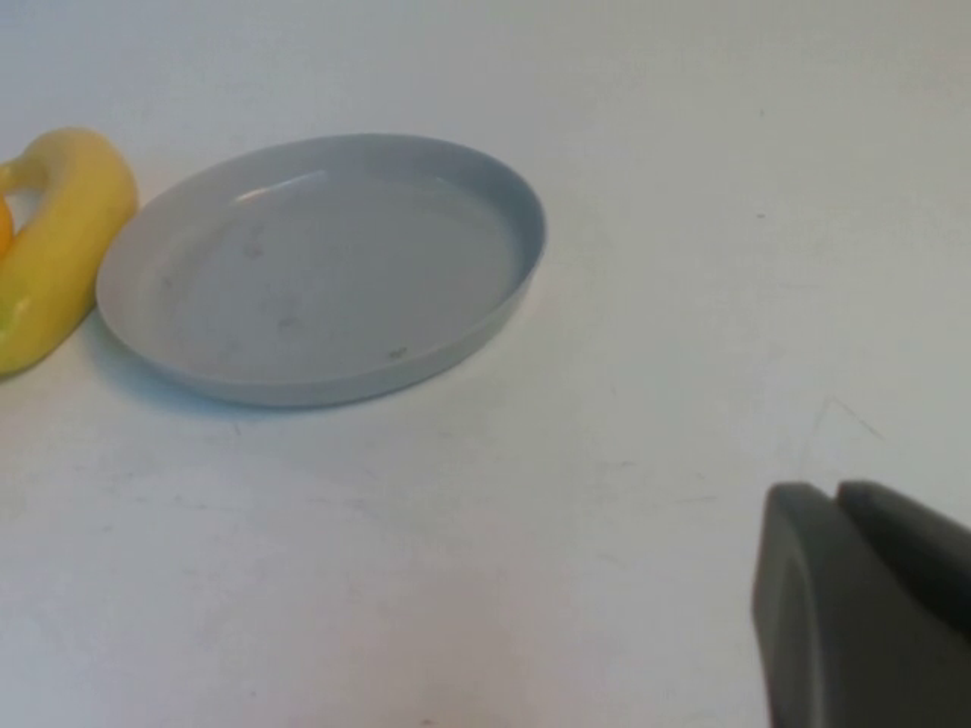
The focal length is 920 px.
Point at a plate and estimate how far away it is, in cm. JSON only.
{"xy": [331, 269], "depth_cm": 41.5}
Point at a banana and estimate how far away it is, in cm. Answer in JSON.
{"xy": [72, 166], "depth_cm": 43.9}
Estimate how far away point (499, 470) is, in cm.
31.9
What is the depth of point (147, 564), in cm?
30.2
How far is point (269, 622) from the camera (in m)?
0.28
